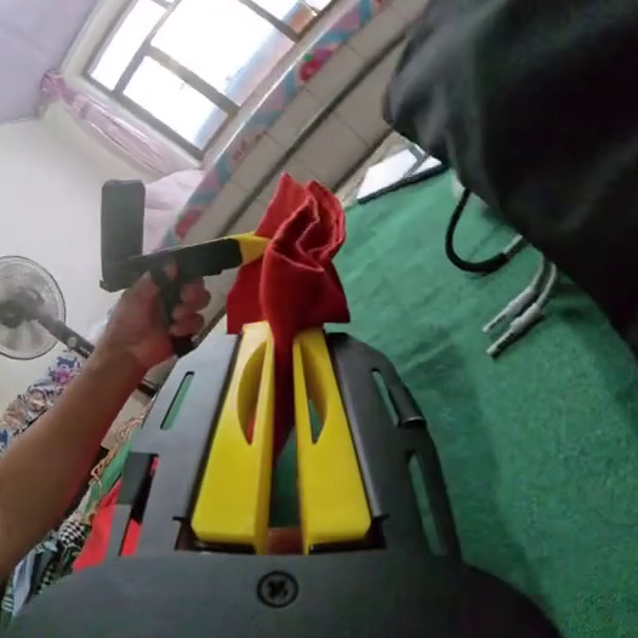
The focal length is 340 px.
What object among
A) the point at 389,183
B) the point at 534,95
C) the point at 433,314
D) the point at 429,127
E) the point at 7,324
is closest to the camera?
the point at 534,95

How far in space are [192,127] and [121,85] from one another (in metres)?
0.924

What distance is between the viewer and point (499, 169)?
0.098 m

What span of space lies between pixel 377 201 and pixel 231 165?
35.53 inches

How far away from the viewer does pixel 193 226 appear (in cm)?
131.7

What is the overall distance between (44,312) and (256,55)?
119.17 inches

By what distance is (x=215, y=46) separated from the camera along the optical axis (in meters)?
2.622

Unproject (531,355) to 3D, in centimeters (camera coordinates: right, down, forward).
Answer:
(12.4, 2.0, 17.7)

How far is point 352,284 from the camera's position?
1.368ft

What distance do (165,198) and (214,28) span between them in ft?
6.229

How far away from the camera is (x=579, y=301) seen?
168 mm

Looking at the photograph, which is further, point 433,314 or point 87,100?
point 87,100

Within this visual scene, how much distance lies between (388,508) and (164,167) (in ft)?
12.047

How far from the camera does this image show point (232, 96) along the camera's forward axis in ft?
9.727

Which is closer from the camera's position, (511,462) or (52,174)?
(511,462)

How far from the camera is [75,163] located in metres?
2.664

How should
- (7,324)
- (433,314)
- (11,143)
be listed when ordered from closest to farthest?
(433,314) → (7,324) → (11,143)

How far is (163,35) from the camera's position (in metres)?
2.468

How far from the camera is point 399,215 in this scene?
425 millimetres

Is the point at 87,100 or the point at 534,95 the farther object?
the point at 87,100

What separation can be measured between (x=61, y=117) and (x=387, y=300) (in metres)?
4.067

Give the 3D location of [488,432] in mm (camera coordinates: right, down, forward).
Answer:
(95, 62, 172)

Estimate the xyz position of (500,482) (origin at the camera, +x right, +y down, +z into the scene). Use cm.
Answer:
(9.3, 8.1, 14.8)
